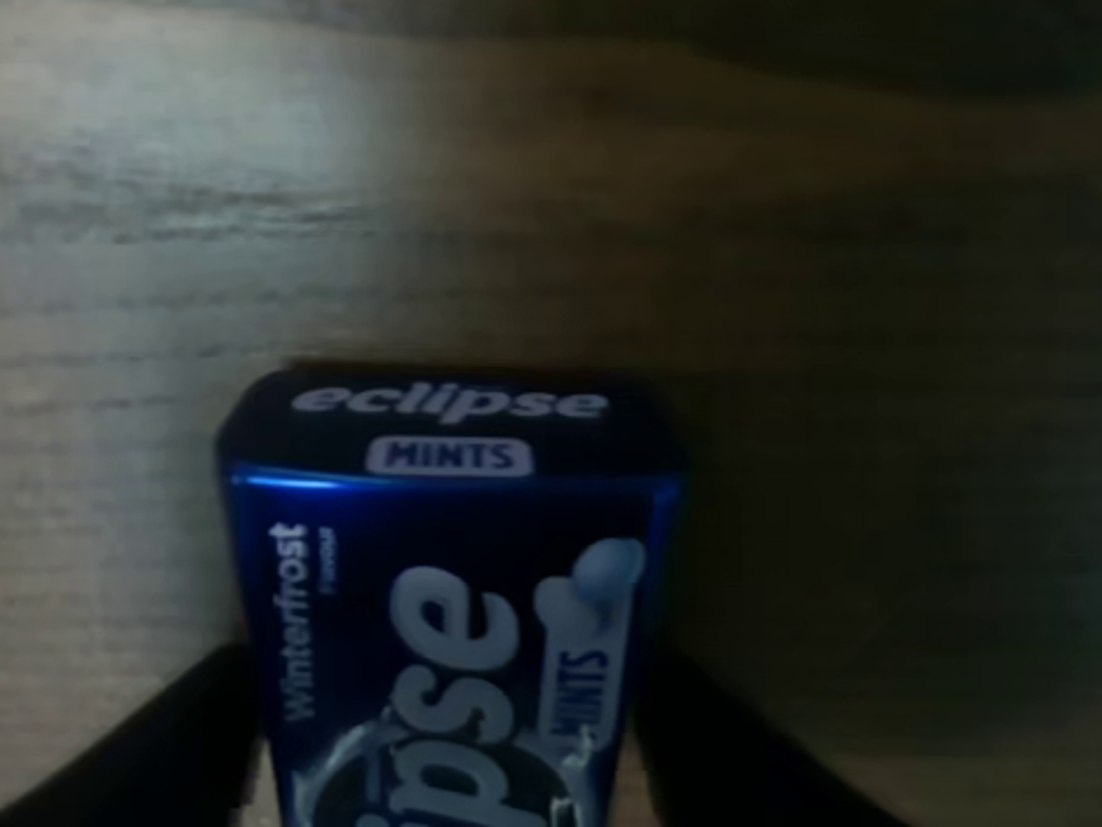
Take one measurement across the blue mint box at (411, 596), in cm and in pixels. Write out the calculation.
Real span ≈ 3.6 cm
Opposite edges: (245, 596), (659, 596)
Span in pixels = 659 - 245 = 414 px
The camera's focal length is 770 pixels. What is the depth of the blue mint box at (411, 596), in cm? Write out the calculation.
Depth = focal length * real span / span in pixels = 770 * 3.6 / 414 = 6.7 cm
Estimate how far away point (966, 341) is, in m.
0.079
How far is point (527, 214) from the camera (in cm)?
7.4
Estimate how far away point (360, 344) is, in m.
0.079
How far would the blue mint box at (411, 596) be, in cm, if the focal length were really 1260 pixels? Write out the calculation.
Depth = focal length * real span / span in pixels = 1260 * 3.6 / 414 = 11.0 cm
